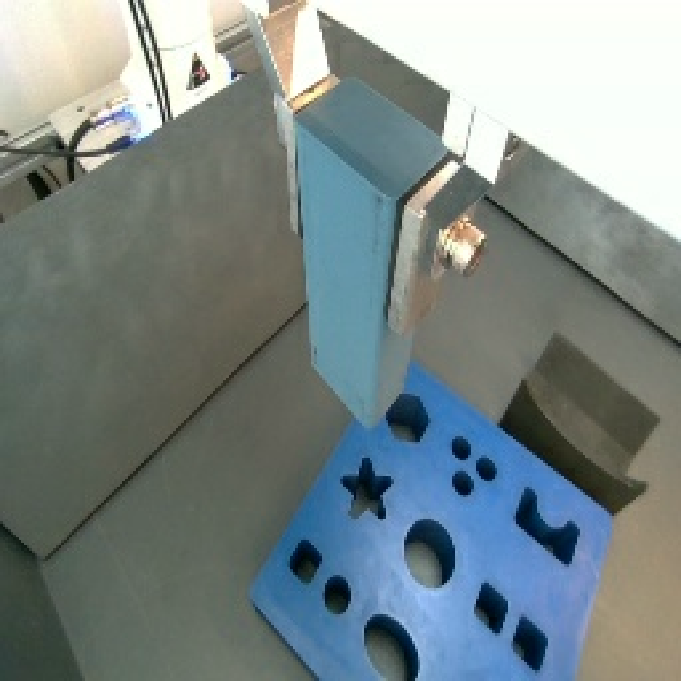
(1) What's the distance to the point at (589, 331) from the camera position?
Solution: The point at (589, 331) sits 521 millimetres from the camera.
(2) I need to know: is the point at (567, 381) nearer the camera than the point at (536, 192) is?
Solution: yes
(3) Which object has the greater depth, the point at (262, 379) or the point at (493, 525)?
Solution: Of the point at (262, 379) and the point at (493, 525), the camera is farther from the point at (262, 379).
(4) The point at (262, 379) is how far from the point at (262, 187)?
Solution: The vector from the point at (262, 187) to the point at (262, 379) has a length of 167 millimetres.
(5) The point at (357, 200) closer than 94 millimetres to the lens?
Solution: no
